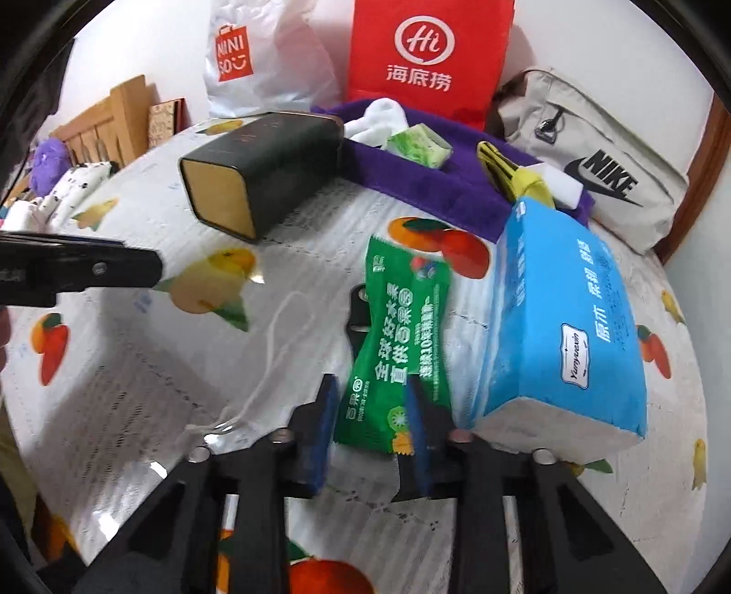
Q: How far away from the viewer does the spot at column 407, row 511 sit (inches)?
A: 4.0in
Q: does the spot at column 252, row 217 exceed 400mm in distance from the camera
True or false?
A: false
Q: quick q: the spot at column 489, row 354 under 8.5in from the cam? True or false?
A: true
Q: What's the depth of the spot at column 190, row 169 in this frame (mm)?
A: 153mm
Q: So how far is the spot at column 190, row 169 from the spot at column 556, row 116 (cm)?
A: 43.6cm
